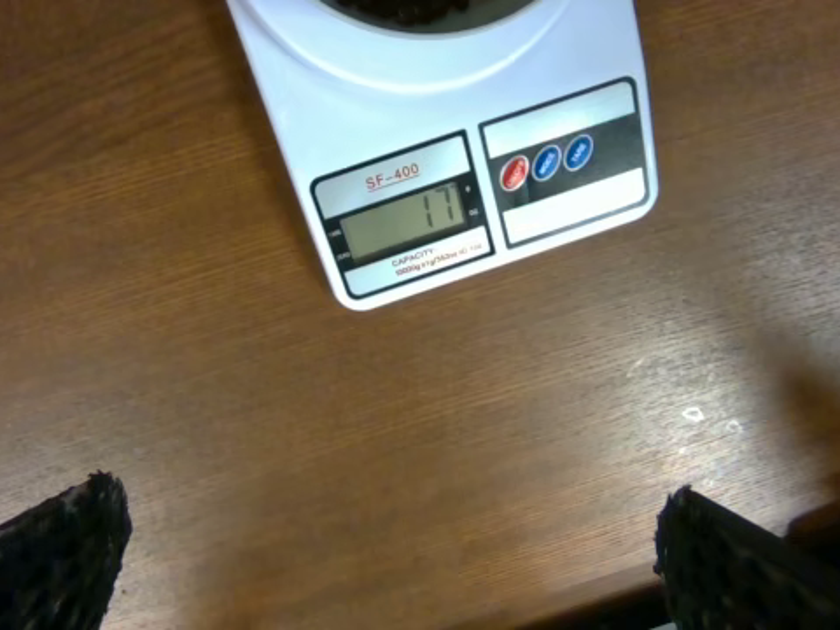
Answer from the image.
Operator: Is the separation between the blue MODE button located at <580, 149> and the tool tip below 500 mm?
Robot: yes
Operator: Give the straight-line distance between the white scale located at <462, 125> and the tool tip. Give it in mm.
Robot: ~178 mm
